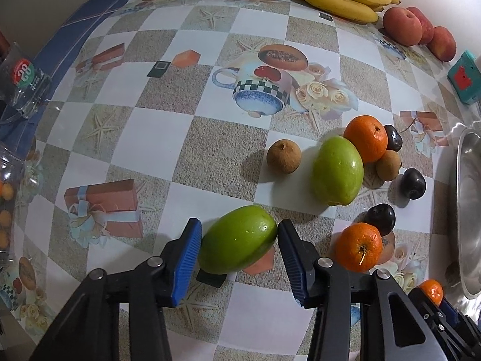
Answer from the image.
Input: Quick check: width of the kiwi at (x=284, y=155) in millimeters?
Output: Roughly 24 mm.
Input: From where the camera stands, is the kiwi at (x=284, y=155) or the green fruit at (x=242, y=236) closer?
Output: The green fruit.
Input: How far are the green fruit at (x=242, y=236) and the kiwi at (x=284, y=155) from each other in millimeters?
Output: Roughly 63 mm.
